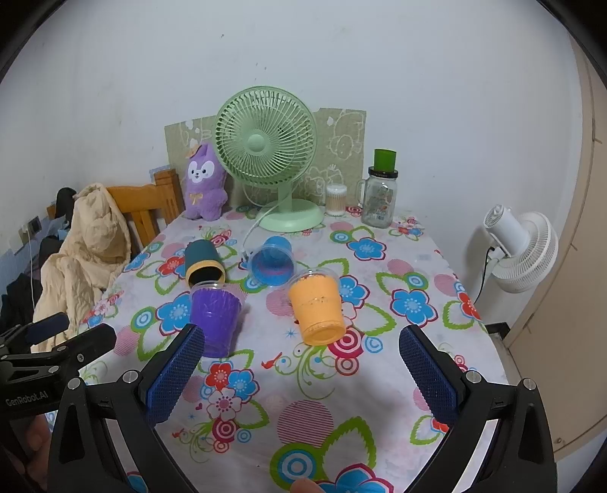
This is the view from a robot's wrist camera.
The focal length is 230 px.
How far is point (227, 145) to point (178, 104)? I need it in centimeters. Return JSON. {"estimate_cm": 33.6}
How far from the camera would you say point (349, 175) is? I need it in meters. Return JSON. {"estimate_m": 0.626}
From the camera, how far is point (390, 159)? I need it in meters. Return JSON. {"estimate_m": 0.466}
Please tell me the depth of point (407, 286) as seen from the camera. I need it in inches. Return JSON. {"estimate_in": 14.7}
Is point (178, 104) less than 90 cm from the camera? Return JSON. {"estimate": true}
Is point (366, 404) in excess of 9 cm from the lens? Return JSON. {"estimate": true}
